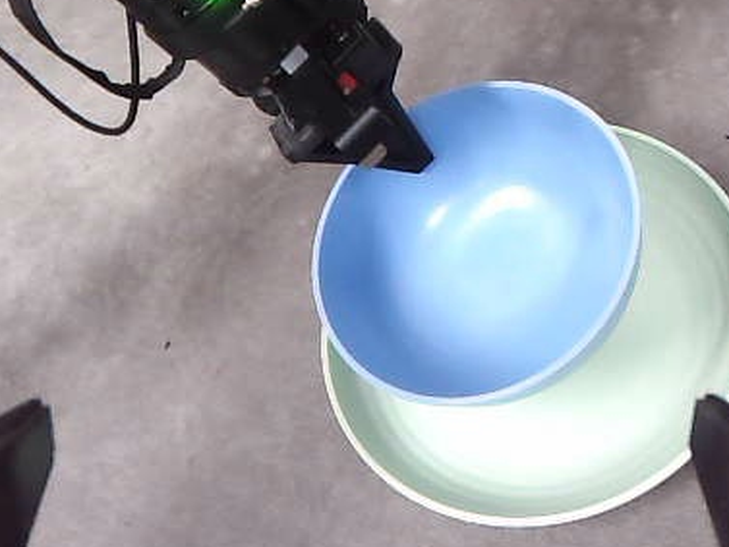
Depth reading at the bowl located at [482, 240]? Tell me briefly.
Depth: 0.398 m.
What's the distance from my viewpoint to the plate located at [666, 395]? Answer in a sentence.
It's about 0.368 m away.
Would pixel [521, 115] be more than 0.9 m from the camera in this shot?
no
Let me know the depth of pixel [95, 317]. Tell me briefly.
0.535 m, roughly.
